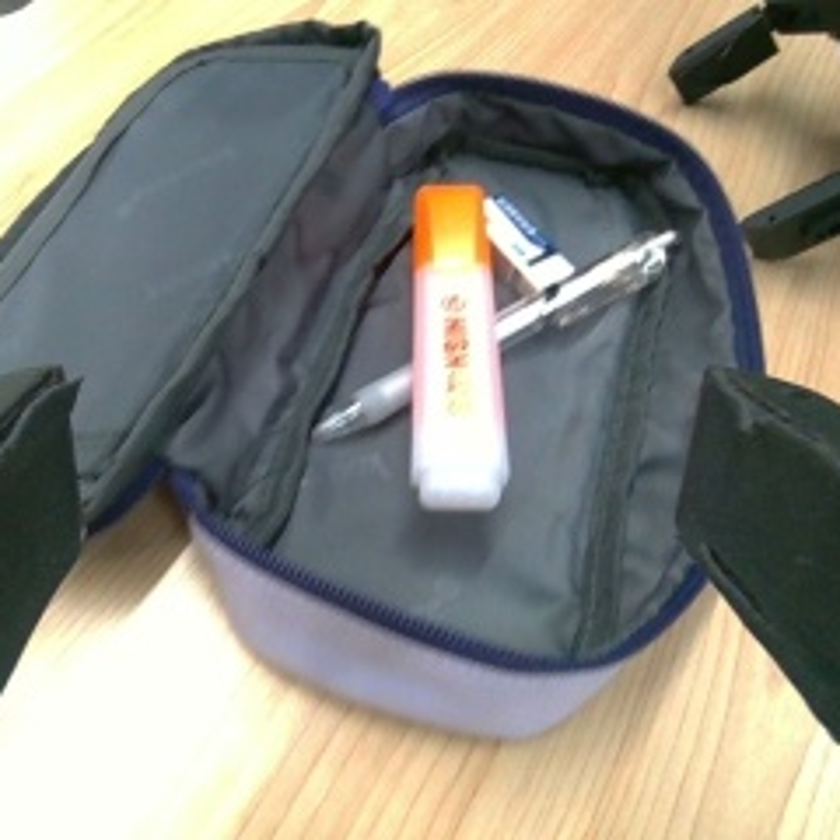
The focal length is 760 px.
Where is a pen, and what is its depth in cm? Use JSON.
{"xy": [628, 271], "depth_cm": 25.5}
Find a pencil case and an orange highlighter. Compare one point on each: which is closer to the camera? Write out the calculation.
Pencil case: at (194, 274), depth ≈ 22.4 cm
Orange highlighter: at (460, 446), depth ≈ 19.8 cm
Comparison: 19.8 < 22.4
Closer to the camera: orange highlighter
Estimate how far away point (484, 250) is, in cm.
24.1
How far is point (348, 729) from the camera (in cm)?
19.4
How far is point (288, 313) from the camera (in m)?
0.24
